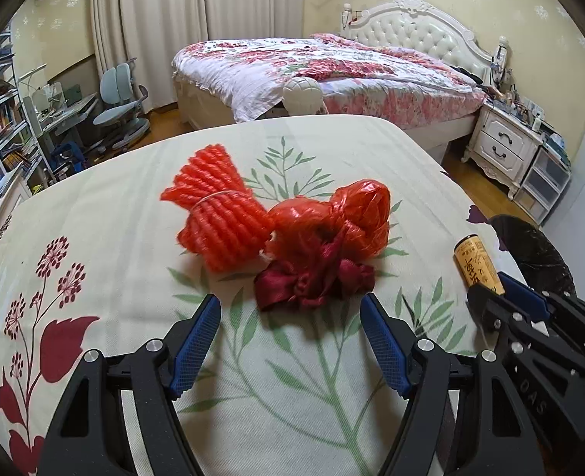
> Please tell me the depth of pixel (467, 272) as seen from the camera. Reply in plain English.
The distance between the lens and pixel (467, 272) is 13.3 centimetres.
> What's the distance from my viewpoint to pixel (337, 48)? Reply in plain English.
Pixel (337, 48) lies at roughly 104.9 centimetres from the camera.
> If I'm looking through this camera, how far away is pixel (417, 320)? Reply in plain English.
Looking through the camera, pixel (417, 320) is about 12.1 centimetres away.
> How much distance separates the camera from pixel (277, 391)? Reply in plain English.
In camera coordinates, pixel (277, 391) has a depth of 9.8 centimetres.
